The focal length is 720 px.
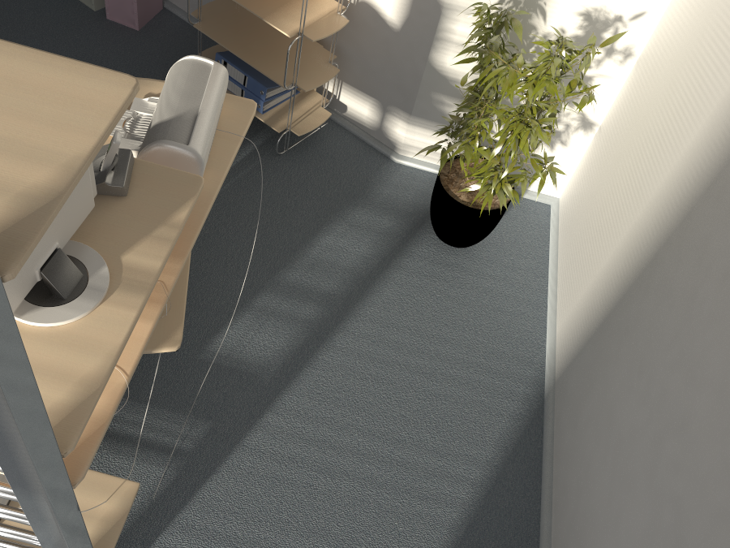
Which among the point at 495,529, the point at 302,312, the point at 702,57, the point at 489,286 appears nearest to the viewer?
the point at 702,57

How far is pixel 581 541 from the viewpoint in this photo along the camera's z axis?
217 cm

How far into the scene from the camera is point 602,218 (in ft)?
9.08

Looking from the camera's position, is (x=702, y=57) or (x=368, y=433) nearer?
(x=702, y=57)

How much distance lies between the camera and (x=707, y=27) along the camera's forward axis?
226 cm

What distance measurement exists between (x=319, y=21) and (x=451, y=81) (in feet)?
2.02

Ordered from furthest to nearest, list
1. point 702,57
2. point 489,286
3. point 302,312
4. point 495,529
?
1. point 489,286
2. point 302,312
3. point 495,529
4. point 702,57

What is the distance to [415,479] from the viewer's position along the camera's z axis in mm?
2481

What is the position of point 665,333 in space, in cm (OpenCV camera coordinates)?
(83, 16, 199)

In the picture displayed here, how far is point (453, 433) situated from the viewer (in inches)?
103

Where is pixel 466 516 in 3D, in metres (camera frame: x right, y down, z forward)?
(0.34, 0.82, 2.43)

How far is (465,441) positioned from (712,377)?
1086 mm

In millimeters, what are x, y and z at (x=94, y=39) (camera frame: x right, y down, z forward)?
(-1360, -1178, 3612)

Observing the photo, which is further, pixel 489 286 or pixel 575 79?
pixel 489 286

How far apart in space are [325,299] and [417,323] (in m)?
0.38

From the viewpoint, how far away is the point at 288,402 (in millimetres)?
2572

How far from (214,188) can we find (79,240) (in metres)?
0.50

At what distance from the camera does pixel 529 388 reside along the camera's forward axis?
2798 millimetres

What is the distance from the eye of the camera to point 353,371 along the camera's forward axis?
106 inches

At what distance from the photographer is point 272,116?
3.30 m

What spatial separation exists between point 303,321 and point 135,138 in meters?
0.96

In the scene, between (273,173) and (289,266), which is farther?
(273,173)

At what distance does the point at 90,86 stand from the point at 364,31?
2.12 meters
